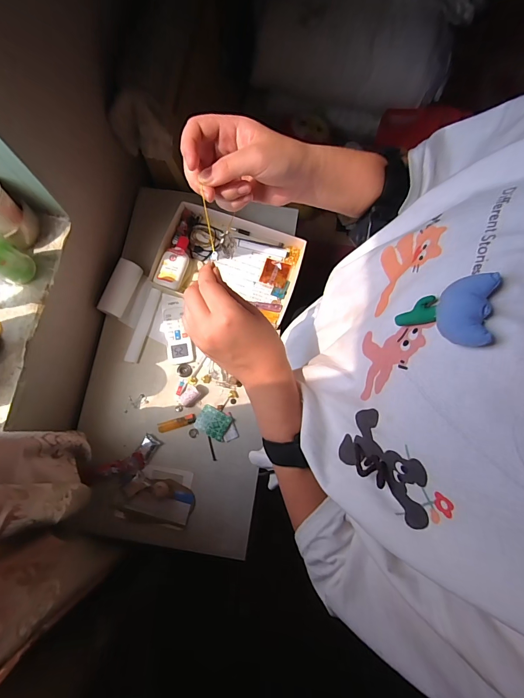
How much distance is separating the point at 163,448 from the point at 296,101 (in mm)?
1073

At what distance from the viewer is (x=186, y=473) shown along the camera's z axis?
68.8 centimetres

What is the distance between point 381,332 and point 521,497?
0.143 m

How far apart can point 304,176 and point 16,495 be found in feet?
1.492

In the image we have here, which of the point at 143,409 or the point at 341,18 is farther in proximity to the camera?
the point at 341,18

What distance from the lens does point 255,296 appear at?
30.31 inches

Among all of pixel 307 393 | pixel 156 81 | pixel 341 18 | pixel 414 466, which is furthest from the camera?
pixel 156 81

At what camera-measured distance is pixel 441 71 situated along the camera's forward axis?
36.40 inches

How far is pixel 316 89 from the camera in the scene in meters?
1.018

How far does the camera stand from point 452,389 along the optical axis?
0.214 metres

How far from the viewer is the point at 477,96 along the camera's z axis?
1.704 metres

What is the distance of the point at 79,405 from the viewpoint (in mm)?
680

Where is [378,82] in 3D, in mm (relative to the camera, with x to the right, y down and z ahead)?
(335, -771, 1017)

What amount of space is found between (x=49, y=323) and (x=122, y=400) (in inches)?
8.56

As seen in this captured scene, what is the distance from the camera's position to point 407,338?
0.252 meters

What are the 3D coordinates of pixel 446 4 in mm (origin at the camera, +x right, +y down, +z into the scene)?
(466, -871, 900)

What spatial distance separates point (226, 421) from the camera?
0.705 metres

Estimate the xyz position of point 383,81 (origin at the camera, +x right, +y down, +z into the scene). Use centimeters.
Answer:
(35.1, -77.2, 101.5)

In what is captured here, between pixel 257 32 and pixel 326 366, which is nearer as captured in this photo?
pixel 326 366

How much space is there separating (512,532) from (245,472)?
56.4 cm

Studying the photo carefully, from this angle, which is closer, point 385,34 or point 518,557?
point 518,557

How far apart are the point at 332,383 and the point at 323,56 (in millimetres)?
1047

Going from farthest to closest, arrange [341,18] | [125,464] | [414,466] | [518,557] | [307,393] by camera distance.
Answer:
[341,18] > [125,464] > [307,393] > [414,466] > [518,557]
